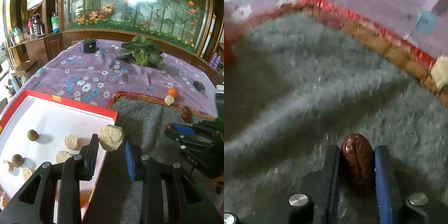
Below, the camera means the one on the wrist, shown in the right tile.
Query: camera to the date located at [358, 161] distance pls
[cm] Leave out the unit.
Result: 11.4
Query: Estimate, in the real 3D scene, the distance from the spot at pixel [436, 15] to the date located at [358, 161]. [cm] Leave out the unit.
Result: 14.1
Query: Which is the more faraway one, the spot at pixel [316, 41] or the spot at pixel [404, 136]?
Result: spot at pixel [316, 41]
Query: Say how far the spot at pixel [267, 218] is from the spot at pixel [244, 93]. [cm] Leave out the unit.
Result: 9.8
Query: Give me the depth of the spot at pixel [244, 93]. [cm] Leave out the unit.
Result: 14.9
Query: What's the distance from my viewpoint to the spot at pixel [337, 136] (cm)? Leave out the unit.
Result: 13.2
